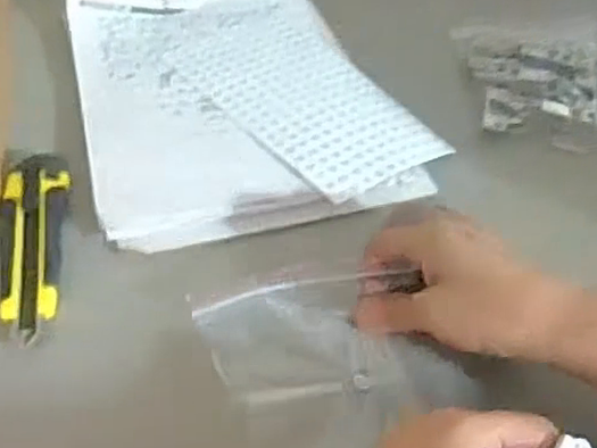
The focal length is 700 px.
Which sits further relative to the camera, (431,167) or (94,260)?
(431,167)

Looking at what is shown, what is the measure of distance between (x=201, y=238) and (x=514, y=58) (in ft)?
1.09

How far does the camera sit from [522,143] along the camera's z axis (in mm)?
570

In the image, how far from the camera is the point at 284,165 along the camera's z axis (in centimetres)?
51.7

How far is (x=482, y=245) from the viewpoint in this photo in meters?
0.38

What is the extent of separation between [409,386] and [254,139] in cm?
23.5

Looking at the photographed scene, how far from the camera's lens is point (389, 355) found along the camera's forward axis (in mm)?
410

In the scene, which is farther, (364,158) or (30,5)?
(30,5)

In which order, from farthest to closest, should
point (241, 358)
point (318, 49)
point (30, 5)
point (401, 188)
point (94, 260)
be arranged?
point (30, 5) > point (318, 49) > point (401, 188) > point (94, 260) > point (241, 358)

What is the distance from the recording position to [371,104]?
577mm

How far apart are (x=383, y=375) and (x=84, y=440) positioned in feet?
0.56

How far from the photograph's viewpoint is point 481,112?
0.58 m

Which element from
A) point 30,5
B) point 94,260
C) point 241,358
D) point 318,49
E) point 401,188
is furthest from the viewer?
point 30,5

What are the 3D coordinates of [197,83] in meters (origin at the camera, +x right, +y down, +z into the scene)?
(-0.080, -0.112, 0.595)

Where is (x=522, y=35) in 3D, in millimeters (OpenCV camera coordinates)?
(206, -171, 650)

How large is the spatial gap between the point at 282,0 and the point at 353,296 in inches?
14.58

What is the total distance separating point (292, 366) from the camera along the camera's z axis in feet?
1.33

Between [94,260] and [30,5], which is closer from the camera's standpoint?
[94,260]

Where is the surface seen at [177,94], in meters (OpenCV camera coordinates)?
(-0.094, -0.100, 0.582)

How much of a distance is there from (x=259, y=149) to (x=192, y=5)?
0.736 ft

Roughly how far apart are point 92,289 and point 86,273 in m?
0.01

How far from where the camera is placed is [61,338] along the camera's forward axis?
1.377ft

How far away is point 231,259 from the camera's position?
449 millimetres
